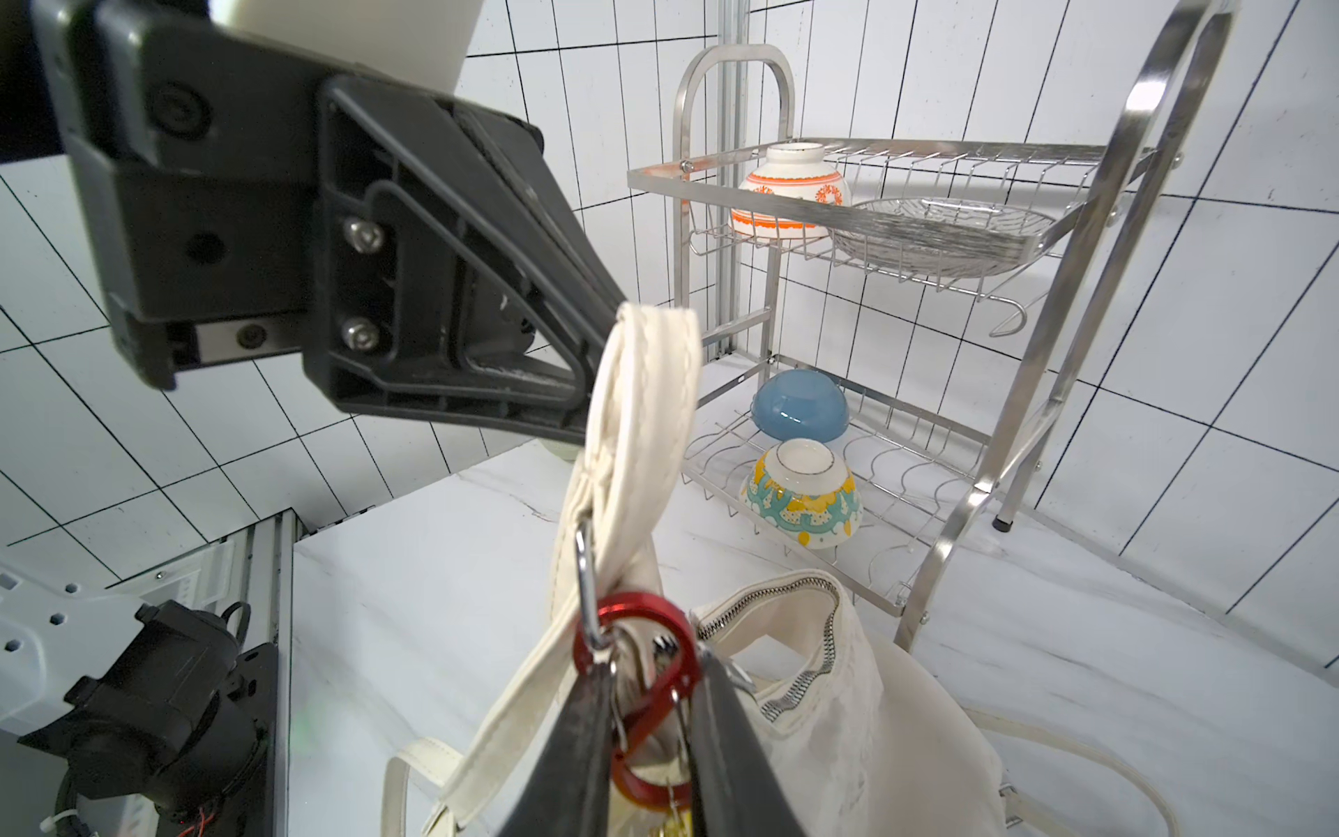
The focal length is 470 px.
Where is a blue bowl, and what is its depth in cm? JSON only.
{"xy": [797, 402], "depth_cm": 53.7}
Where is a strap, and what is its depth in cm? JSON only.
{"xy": [1123, 768], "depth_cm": 32.1}
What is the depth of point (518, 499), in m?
0.593
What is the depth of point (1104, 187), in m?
0.229
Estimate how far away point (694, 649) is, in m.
0.090
